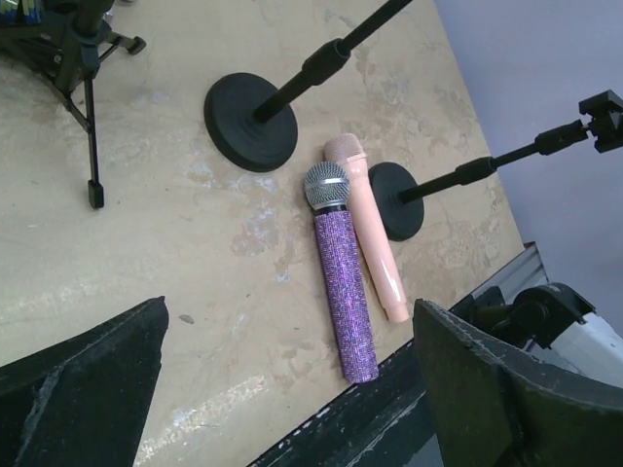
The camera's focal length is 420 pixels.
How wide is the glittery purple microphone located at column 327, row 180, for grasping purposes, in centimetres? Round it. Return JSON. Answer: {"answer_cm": 4}
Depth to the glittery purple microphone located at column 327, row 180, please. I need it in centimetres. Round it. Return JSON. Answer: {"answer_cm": 45}
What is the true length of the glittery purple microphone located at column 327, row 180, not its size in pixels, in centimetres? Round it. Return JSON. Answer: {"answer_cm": 24}
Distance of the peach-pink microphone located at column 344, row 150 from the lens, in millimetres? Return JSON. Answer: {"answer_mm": 493}
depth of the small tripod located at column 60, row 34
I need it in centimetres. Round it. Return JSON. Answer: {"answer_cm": 27}
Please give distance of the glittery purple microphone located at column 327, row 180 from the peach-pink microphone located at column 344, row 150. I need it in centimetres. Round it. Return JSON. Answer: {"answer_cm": 6}
